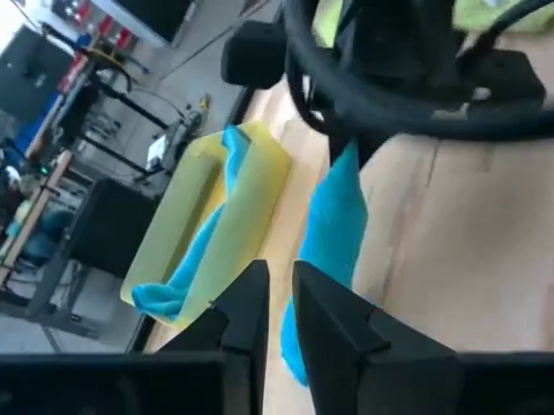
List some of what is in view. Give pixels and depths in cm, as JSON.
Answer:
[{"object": "basket", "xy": [224, 219], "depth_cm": 40.6}]

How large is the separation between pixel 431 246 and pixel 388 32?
0.166 meters

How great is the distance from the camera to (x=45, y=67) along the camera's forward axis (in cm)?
268.6

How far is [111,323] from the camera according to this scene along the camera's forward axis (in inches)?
108.40

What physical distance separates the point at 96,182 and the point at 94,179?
0.369 m

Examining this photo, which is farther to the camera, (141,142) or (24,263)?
(141,142)

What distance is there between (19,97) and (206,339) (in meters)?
3.273

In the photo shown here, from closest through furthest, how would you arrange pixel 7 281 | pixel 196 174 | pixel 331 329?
pixel 331 329
pixel 196 174
pixel 7 281

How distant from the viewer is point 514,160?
27.9cm

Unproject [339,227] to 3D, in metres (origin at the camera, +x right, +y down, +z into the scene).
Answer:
(0.043, 0.014, 0.267)

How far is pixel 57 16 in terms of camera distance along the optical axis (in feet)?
15.069

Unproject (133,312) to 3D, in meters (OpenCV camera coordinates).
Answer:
(-1.027, 0.753, 2.574)

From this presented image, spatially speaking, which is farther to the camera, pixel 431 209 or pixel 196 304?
pixel 196 304

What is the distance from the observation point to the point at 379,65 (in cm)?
17.8

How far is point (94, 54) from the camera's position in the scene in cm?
279.2

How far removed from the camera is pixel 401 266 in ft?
0.993

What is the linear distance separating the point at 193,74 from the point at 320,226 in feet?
14.044

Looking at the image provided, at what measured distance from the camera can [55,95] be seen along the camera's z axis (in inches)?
107.85
